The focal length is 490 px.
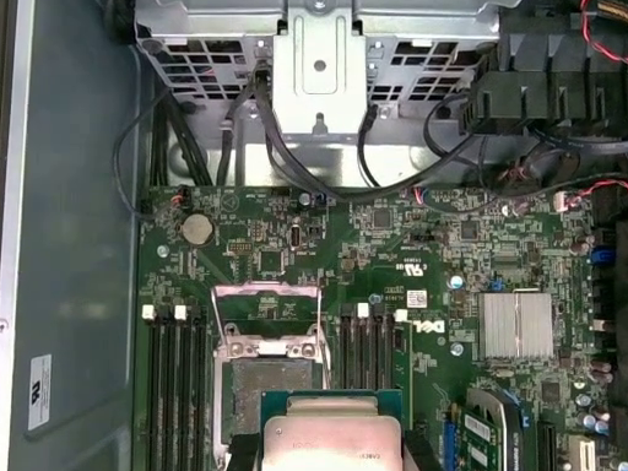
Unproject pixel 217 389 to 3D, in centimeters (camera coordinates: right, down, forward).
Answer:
(-6.2, 9.9, 30.9)

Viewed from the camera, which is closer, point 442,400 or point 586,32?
point 586,32

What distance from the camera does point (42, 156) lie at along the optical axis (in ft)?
0.63

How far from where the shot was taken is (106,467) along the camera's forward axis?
27.5cm

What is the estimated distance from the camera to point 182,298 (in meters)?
0.32

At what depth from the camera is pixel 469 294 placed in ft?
1.06

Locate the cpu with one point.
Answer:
(329, 467)

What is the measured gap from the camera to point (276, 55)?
0.25m

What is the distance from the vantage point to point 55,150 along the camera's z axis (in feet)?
0.68

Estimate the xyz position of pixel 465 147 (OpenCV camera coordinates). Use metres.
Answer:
(0.096, -0.056, 0.314)

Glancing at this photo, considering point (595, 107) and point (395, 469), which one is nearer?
point (395, 469)

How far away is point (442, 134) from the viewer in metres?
0.35

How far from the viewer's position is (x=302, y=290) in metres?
0.32

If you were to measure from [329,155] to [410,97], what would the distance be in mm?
68

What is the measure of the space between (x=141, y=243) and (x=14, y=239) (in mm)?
149

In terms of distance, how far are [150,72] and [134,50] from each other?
0.03m

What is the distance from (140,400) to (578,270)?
30.1cm

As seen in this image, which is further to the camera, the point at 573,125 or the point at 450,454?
the point at 450,454
